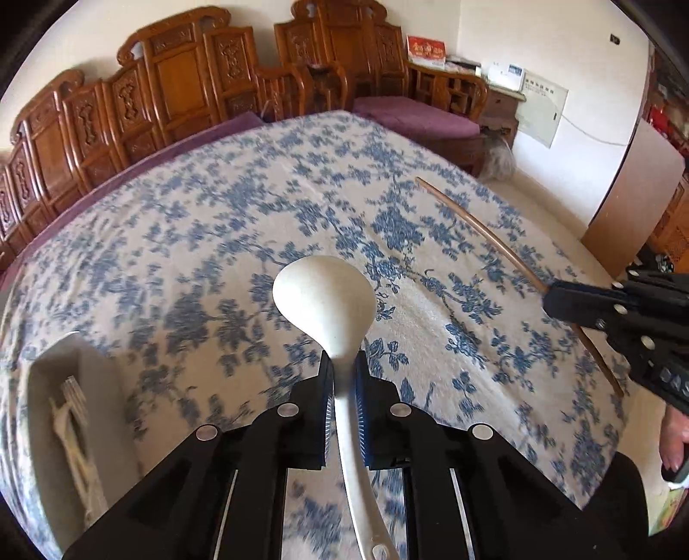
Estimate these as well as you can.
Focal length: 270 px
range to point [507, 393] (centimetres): 17
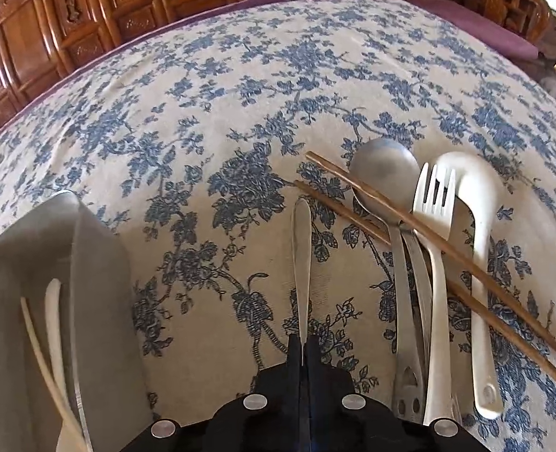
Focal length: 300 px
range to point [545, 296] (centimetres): 12
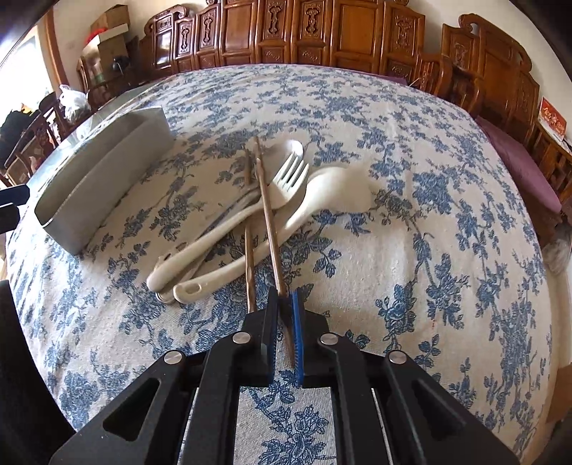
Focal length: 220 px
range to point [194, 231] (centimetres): 17
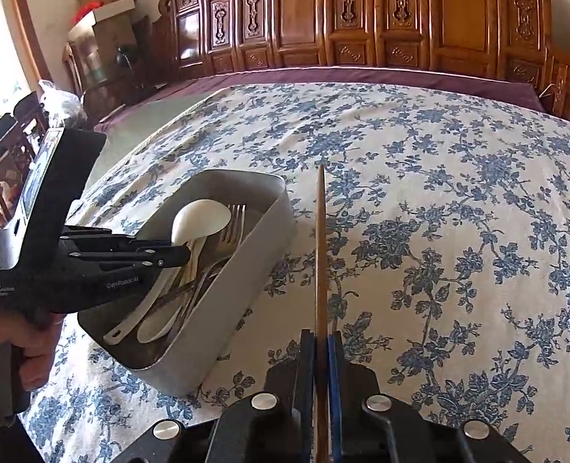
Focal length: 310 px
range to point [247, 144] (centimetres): 48
